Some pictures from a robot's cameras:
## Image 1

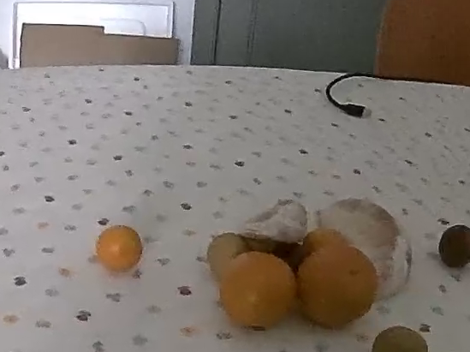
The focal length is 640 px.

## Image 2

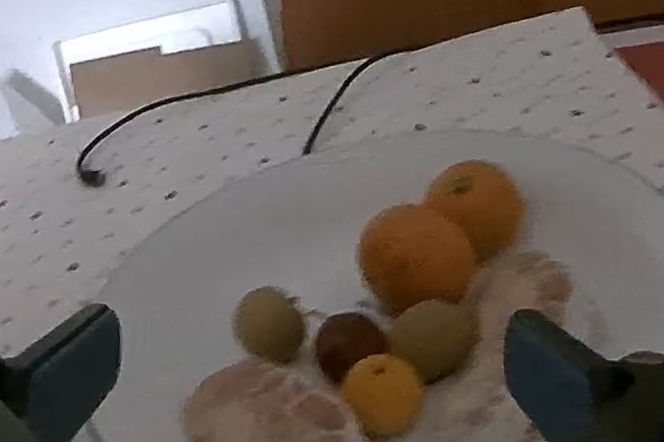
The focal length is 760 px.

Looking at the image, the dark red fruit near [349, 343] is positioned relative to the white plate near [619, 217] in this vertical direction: down.
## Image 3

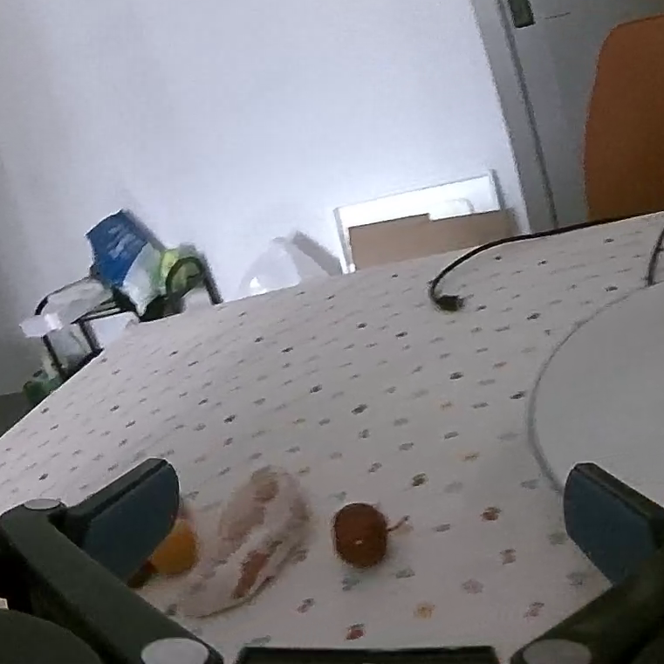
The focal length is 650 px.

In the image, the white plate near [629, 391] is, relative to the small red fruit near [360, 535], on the right.
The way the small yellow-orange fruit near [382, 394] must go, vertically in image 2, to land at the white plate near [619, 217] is up.
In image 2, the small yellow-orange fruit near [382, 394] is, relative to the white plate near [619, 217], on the left.
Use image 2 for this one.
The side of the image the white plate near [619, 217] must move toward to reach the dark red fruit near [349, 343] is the left.
